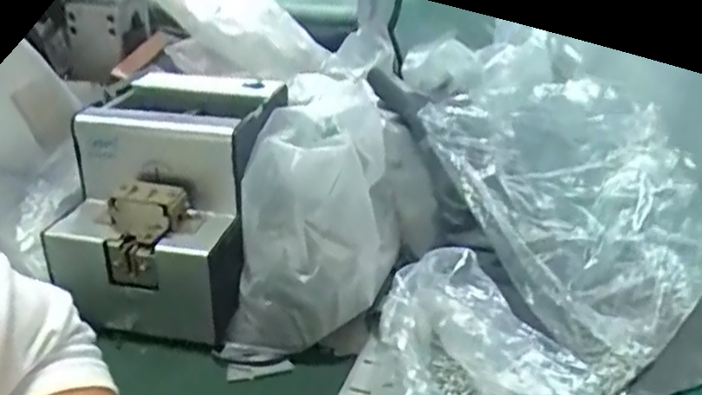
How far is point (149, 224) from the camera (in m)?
0.464
